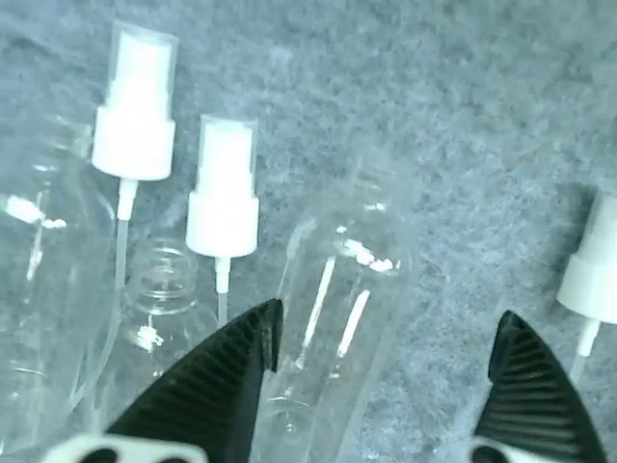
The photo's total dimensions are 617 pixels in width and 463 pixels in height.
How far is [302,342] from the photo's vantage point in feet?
0.553

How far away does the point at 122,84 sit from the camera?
0.412 ft

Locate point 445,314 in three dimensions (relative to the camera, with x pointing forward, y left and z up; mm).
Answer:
(163, -47, -31)

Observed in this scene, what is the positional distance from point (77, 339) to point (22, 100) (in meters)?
0.088

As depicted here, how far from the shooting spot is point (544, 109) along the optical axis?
0.462 feet

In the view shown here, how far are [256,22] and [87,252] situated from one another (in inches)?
3.76

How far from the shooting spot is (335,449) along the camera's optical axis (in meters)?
0.184

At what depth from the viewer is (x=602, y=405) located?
0.174 meters

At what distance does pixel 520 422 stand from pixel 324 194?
91mm

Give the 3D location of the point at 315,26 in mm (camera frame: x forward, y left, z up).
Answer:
(135, 1, 64)

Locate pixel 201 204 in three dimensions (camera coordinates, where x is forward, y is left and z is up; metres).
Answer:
(0.135, 0.037, 0.009)

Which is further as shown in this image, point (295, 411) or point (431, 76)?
point (295, 411)

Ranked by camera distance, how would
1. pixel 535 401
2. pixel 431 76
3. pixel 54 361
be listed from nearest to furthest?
pixel 535 401
pixel 431 76
pixel 54 361

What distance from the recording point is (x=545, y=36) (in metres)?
0.135

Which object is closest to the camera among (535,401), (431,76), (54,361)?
(535,401)

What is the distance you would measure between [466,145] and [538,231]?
0.041 m

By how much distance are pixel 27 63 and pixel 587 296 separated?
0.196 metres

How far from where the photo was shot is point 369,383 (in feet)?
0.568

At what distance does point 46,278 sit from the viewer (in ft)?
0.523

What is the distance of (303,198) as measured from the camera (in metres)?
0.151

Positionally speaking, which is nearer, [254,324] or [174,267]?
[254,324]

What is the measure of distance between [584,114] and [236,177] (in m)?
0.113

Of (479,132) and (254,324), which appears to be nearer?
(254,324)
